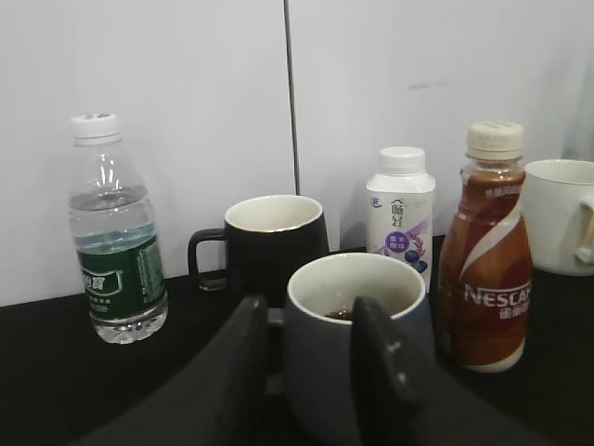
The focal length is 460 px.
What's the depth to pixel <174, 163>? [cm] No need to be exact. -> Roughly 43 centimetres.
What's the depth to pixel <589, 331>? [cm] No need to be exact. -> Roughly 33 centimetres.
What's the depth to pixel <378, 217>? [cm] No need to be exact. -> Roughly 40 centimetres.
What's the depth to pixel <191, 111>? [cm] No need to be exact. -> Roughly 42 centimetres.
